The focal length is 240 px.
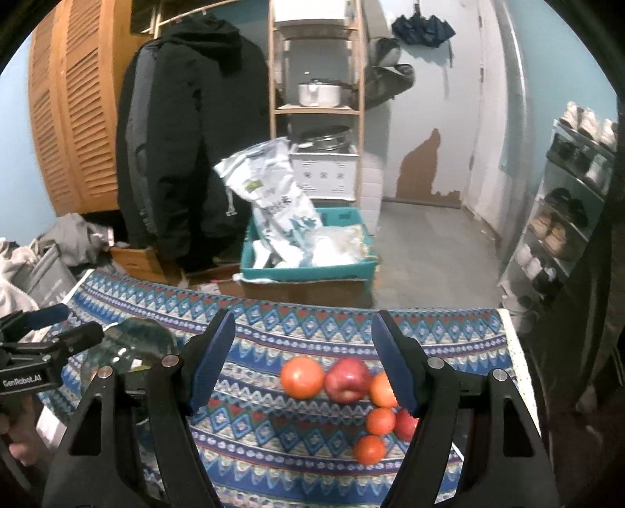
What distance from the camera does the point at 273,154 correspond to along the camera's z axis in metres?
0.628

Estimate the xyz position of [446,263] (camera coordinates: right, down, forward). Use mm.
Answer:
(760, 55, 1106)

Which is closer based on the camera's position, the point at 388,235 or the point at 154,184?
the point at 154,184

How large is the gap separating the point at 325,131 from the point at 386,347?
2.934ft

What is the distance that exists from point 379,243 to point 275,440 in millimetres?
1125

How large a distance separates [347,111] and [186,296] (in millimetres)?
691

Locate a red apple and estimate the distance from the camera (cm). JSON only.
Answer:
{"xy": [348, 378], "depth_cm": 29.5}

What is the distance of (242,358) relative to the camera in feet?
1.197

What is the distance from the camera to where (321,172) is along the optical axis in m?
0.750

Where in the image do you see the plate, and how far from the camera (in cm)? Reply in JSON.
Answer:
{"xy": [136, 346], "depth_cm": 38.7}

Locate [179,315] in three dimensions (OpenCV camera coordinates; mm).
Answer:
(-259, 133, 450)

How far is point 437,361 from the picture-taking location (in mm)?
71

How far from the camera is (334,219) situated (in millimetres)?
789

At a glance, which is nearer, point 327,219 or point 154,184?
point 154,184

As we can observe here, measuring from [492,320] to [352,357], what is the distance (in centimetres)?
32.6

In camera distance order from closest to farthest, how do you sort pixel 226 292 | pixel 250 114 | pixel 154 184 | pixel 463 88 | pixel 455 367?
pixel 455 367, pixel 154 184, pixel 250 114, pixel 226 292, pixel 463 88

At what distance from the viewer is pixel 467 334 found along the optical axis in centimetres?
37.4

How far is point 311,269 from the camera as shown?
582 millimetres

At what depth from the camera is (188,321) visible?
443 millimetres
